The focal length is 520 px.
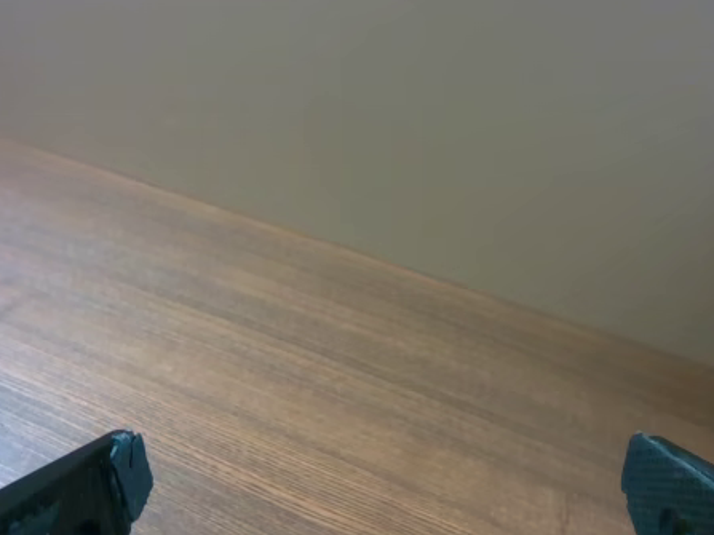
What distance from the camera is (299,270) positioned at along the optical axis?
22.66 inches

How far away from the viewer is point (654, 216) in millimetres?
512

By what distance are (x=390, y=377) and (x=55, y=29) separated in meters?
0.60

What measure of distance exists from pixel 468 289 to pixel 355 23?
1.053 feet

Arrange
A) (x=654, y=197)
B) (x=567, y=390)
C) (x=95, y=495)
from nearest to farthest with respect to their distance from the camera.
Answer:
(x=95, y=495) < (x=567, y=390) < (x=654, y=197)

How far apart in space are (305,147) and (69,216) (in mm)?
271

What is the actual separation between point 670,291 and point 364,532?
1.406 ft

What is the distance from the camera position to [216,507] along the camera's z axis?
296mm

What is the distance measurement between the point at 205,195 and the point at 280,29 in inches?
9.22

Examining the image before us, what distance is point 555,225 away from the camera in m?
0.55

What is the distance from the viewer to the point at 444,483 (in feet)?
1.12

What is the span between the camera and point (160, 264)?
0.53 meters

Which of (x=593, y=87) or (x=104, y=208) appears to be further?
(x=104, y=208)

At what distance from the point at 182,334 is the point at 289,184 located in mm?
267

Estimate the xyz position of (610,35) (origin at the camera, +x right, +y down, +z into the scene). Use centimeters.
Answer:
(23.4, -21.3, 46.2)

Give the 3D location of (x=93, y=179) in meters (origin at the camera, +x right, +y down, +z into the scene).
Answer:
(-0.339, -0.113, 0.687)

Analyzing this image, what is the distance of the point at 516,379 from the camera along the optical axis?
46.7 centimetres

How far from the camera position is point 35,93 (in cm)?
71.1

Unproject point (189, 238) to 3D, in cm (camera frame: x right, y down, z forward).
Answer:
(-18.7, -3.2, 59.1)

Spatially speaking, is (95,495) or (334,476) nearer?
(95,495)

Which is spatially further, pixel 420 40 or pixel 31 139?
pixel 31 139

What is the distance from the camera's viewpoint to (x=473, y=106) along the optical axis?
529mm

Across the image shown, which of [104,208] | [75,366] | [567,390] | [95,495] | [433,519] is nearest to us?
[95,495]
